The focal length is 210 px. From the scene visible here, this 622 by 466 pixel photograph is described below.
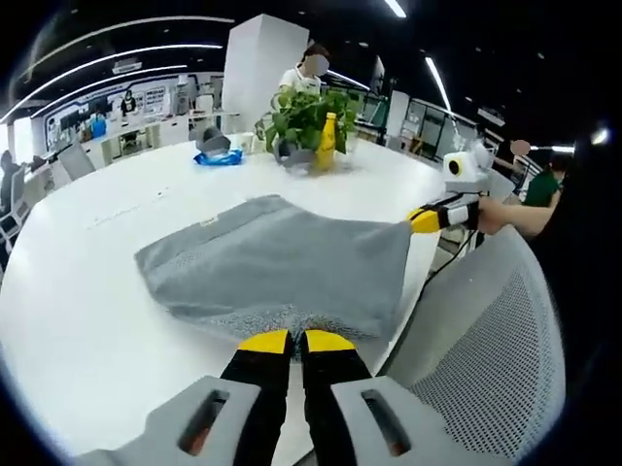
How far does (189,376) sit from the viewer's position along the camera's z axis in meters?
0.156

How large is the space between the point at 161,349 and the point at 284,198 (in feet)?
1.338

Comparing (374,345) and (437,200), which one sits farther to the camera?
(437,200)

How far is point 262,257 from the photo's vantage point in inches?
11.84

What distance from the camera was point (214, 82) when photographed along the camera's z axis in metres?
4.055

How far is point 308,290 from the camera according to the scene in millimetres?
266

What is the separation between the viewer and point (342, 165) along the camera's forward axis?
2.613 feet

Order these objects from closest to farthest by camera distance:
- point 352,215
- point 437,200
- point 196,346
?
1. point 196,346
2. point 437,200
3. point 352,215

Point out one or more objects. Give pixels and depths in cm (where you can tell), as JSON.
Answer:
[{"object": "white table", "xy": [87, 312]}, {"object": "potted plant", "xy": [304, 122], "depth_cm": 61.8}, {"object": "yellow bottle", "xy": [328, 142], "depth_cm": 63.0}, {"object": "grey towel", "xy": [277, 259], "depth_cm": 30.3}]

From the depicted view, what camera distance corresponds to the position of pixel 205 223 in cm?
35.9

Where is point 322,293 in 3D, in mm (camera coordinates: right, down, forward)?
(25, 76, 261)

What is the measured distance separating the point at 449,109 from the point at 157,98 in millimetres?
7878

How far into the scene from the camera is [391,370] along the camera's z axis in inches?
7.80

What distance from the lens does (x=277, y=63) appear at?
2462 mm

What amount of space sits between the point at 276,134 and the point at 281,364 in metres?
0.736

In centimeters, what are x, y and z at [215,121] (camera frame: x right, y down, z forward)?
(-176.6, -229.1, 339.8)

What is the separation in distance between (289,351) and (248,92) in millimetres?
3498

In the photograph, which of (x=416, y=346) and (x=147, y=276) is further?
(x=147, y=276)
